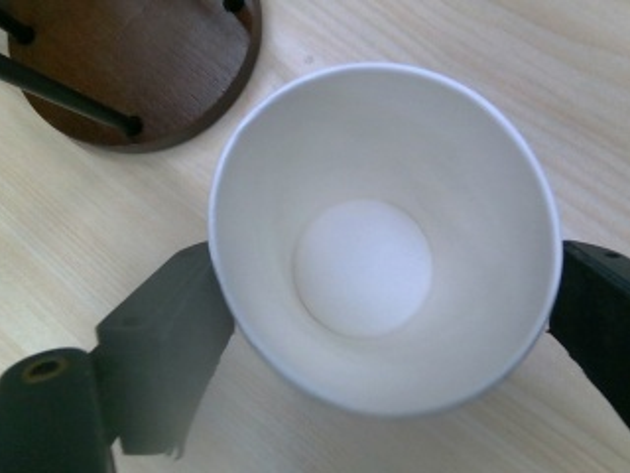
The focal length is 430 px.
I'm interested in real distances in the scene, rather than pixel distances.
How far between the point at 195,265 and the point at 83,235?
12.6 cm

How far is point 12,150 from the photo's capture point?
0.199 metres

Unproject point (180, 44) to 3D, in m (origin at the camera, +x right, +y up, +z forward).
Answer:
(-0.054, 0.077, 0.176)

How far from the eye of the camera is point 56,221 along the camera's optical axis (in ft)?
0.633

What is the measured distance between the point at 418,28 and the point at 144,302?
0.152 metres

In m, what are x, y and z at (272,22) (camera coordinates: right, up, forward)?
(-0.017, 0.090, 0.182)

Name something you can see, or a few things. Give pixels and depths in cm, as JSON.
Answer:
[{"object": "cup", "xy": [361, 267], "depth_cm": 13.3}]

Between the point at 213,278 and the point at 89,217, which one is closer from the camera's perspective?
the point at 213,278

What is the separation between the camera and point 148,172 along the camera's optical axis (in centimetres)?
18.7

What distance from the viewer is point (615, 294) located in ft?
0.234

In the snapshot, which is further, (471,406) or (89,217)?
(89,217)

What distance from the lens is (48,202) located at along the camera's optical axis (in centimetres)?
19.4

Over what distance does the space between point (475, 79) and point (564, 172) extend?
0.164 ft

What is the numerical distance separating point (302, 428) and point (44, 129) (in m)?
0.169

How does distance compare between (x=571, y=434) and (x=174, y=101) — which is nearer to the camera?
(x=571, y=434)

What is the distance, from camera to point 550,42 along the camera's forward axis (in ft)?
0.525

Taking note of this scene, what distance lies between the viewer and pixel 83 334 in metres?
0.186

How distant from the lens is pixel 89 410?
0.186ft
